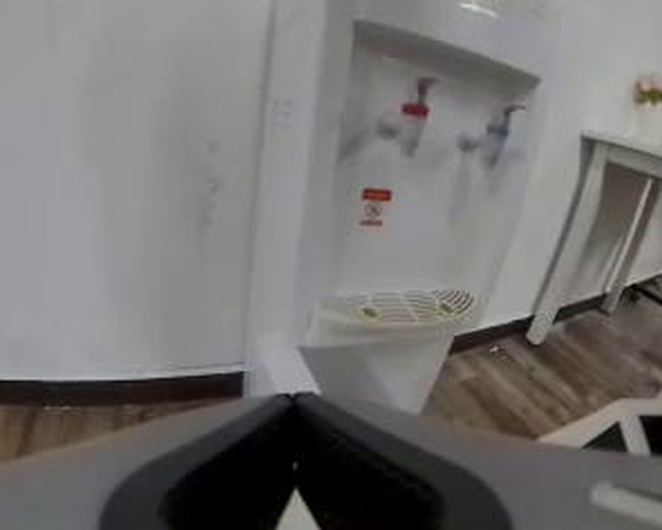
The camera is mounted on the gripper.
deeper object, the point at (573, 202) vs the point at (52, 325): The point at (573, 202).
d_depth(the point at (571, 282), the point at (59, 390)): 687 mm.
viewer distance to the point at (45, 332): 517 mm.
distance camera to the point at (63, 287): 497 mm.
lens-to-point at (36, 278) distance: 468 mm.
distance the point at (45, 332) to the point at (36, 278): 123 mm.
